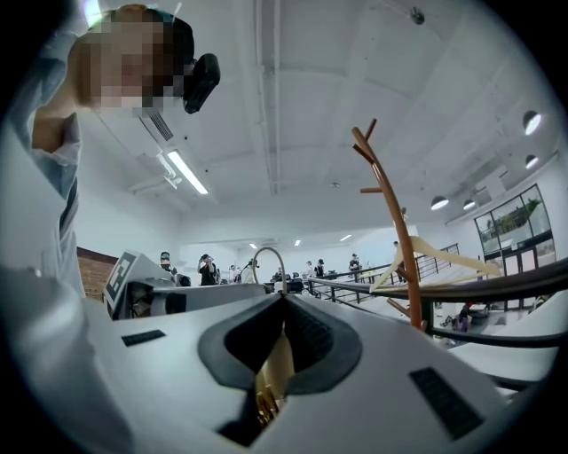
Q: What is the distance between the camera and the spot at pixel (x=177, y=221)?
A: 323.3 centimeters
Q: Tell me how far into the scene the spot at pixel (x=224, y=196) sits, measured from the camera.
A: 355.5 centimeters
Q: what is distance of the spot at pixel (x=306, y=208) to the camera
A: 353.8 centimeters
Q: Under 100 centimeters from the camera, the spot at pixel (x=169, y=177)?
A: no
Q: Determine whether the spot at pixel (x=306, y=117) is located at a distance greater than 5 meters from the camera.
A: no
